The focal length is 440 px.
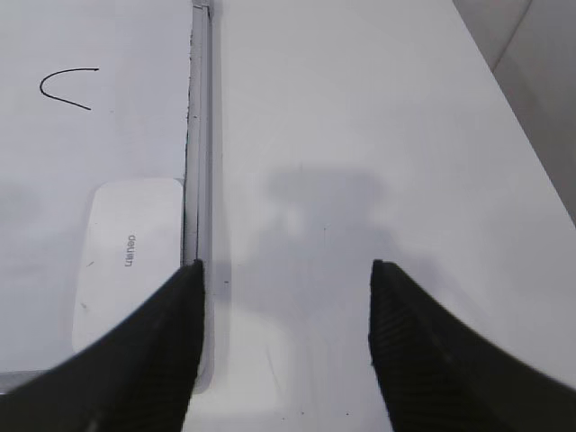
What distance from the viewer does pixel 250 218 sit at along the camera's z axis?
1.176ft

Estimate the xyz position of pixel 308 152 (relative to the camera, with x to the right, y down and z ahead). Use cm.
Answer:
(1.7, -4.3, 40.2)

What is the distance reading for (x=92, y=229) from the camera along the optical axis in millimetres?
296

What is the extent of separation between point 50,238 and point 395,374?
0.988 ft

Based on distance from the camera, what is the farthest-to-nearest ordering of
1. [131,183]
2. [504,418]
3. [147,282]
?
[131,183] → [147,282] → [504,418]

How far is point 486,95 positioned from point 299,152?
216 millimetres

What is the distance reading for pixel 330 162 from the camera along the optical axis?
0.398 m

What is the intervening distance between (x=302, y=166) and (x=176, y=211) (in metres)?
0.129

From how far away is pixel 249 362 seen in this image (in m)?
0.295

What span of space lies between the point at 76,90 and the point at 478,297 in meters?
0.393

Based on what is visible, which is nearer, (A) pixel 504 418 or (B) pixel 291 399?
(A) pixel 504 418

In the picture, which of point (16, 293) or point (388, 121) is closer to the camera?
point (16, 293)

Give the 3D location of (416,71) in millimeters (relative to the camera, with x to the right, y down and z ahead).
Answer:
(136, -138, 479)

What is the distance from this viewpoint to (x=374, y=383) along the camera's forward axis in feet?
0.965

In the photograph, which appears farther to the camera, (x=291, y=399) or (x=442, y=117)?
(x=442, y=117)

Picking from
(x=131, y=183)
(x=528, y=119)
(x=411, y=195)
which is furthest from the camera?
(x=528, y=119)

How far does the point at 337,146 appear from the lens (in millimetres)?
409

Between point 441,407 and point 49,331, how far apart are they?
281 mm

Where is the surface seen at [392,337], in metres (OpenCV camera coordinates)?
(0.023, 0.032, 0.101)

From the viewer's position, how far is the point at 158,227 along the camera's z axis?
0.299 m

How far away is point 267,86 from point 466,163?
206 mm

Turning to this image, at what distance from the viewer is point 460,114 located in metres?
0.446

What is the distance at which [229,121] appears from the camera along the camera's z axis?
417 mm
